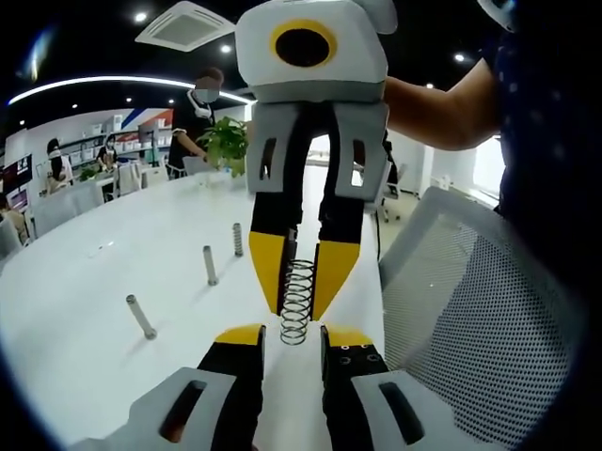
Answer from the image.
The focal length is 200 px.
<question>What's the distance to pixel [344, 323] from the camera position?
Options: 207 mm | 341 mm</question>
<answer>207 mm</answer>
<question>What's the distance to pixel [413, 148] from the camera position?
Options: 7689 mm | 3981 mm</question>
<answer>3981 mm</answer>
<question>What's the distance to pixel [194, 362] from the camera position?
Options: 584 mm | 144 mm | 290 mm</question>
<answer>144 mm</answer>
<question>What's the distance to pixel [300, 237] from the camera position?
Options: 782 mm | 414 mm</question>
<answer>414 mm</answer>
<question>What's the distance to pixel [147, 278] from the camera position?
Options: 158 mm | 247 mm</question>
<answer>247 mm</answer>
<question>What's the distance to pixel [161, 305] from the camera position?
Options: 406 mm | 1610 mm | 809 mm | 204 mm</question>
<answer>204 mm</answer>
